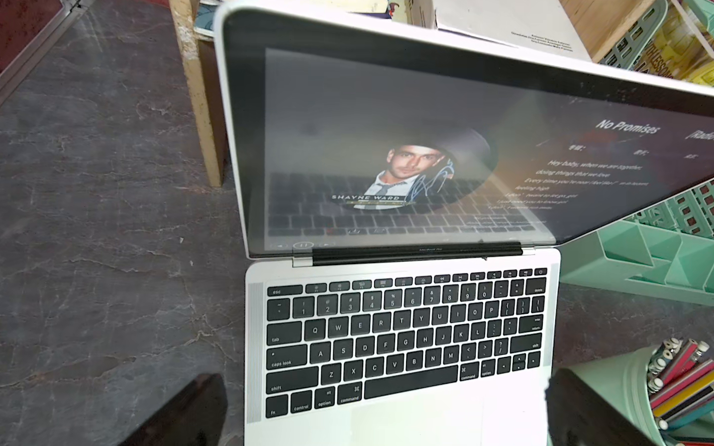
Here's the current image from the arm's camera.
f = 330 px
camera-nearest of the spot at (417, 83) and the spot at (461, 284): the spot at (417, 83)
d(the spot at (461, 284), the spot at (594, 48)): 0.26 m
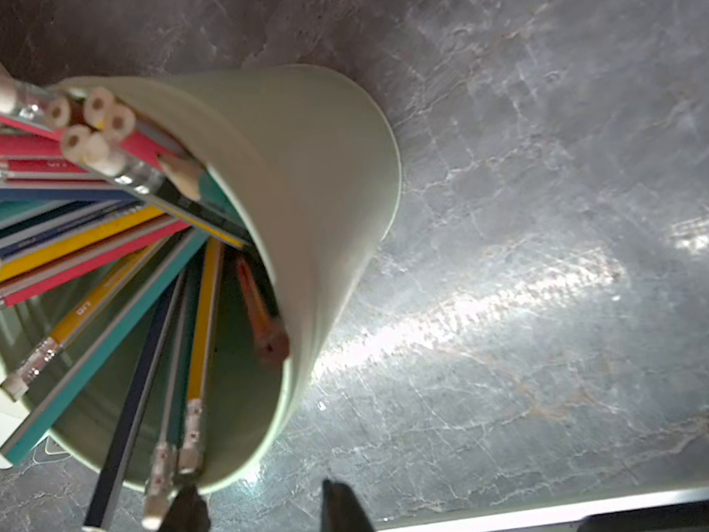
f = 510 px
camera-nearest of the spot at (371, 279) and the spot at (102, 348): the spot at (102, 348)
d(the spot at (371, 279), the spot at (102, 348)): 0.16 m
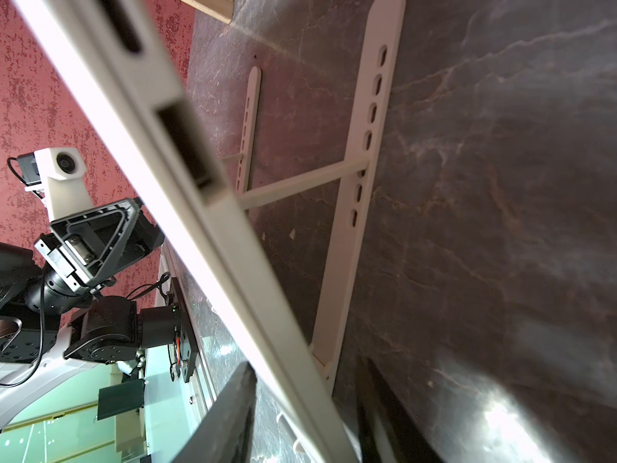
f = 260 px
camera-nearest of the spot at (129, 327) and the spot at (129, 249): the spot at (129, 249)
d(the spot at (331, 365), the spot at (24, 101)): 0.71 m
